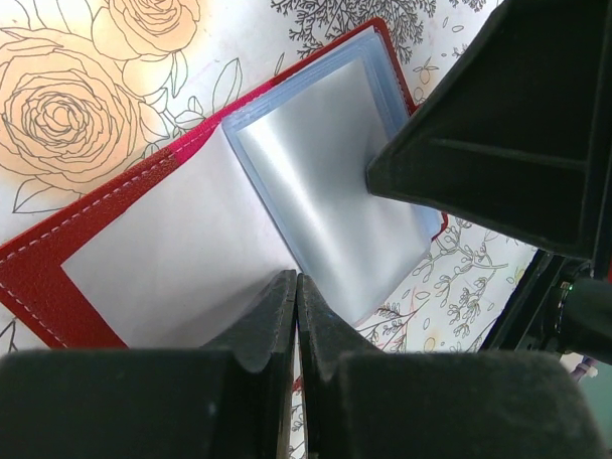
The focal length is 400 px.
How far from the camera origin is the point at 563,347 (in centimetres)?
28.0

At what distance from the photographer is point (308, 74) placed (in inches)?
5.66

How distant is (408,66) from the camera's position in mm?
174

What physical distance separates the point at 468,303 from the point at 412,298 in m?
0.05

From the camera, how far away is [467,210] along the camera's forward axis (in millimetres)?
123

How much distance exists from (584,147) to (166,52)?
0.375 feet

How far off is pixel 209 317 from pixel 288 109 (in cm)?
7.7

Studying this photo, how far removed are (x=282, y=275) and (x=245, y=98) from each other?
0.202ft

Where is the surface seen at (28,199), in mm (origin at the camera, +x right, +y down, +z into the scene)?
(-73, -8, 102)

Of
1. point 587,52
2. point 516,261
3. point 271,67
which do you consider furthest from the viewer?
point 516,261

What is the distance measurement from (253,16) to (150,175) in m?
0.06

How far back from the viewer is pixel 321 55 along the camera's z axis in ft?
0.48

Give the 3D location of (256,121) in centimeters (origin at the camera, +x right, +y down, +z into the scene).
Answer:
(-1.7, -3.7, 13.3)

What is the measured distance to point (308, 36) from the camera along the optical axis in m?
0.14

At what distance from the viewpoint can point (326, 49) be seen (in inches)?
5.76

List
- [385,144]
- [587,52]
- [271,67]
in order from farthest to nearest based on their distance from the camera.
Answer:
[385,144] → [271,67] → [587,52]

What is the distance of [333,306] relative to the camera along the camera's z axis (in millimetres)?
165

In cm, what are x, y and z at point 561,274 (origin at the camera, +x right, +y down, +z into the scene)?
(18.1, 3.2, 27.9)

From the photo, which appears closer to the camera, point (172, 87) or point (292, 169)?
point (172, 87)

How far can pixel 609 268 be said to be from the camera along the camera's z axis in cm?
8.8

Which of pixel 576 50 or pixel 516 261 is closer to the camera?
pixel 576 50

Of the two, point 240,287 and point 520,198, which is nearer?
point 520,198
